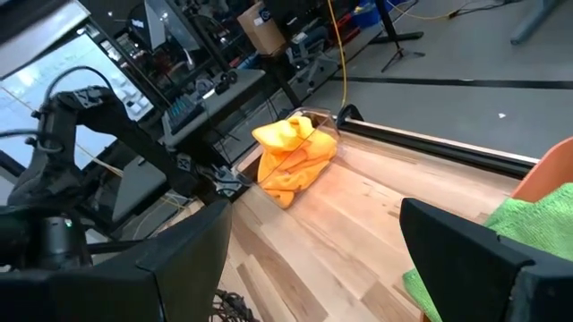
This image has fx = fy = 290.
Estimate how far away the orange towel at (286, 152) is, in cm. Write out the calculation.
Real span ≈ 17.3 cm
Endpoints: (258, 181), (312, 127)
Apparent span = √((312 − 258)² + (181 − 127)²) = 76 px
Distance from the camera = focal length × real span / apparent span = 290 × 17.3 / 76 = 66.0 cm
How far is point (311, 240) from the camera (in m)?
0.544
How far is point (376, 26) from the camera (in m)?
4.087
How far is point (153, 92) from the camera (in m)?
3.232
